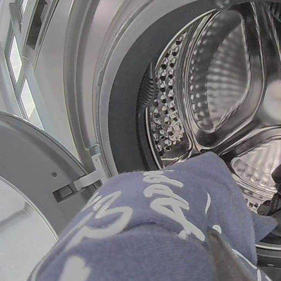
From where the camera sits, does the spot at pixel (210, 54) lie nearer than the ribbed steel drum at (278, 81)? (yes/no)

No

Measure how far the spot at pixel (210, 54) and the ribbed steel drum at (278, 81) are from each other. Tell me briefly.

Around 17.2 centimetres.

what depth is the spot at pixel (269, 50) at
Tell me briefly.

Maybe 29.2 centimetres.

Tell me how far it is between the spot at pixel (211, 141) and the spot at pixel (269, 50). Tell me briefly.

Somewhere around 26.1 centimetres.

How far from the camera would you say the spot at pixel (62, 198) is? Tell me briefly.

The spot at pixel (62, 198) sits about 27.4 centimetres away.

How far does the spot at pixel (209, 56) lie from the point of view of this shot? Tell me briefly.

I'd say 41.2 centimetres.

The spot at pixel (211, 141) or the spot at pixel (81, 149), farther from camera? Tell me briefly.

Probably the spot at pixel (211, 141).

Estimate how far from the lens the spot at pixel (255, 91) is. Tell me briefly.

33.6 centimetres from the camera.

